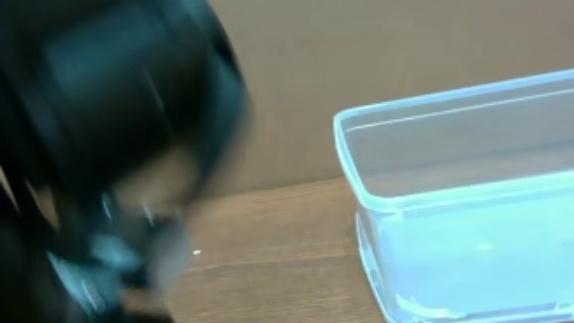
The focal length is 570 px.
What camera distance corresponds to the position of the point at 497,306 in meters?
0.376

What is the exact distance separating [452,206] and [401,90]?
295mm

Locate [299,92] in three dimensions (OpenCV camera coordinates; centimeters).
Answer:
(1.1, -7.1, 60.3)

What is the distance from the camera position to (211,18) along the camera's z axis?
161 mm

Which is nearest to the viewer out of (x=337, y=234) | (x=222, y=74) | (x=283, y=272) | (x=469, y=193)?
(x=222, y=74)

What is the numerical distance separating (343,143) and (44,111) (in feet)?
1.055

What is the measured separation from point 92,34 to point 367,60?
0.471 metres

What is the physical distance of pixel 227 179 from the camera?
0.640 metres

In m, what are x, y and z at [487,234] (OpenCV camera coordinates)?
(0.117, 0.044, 0.345)

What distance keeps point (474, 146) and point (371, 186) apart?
0.095m

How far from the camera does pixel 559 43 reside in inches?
23.18

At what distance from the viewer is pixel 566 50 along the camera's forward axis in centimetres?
59.1

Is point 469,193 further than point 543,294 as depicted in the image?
No

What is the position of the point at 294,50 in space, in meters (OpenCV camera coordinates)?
(0.005, -0.111, 0.586)

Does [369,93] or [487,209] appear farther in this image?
[369,93]

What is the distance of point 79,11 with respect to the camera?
5.56 inches

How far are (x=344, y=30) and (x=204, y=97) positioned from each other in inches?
17.50

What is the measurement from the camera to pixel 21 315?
15.0cm

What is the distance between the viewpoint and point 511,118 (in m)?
0.501

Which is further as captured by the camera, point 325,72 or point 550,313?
point 325,72

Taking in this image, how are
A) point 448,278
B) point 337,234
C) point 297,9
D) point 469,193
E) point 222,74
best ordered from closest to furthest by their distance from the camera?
point 222,74
point 469,193
point 448,278
point 337,234
point 297,9

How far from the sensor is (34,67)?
134mm

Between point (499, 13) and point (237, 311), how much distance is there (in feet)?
1.246
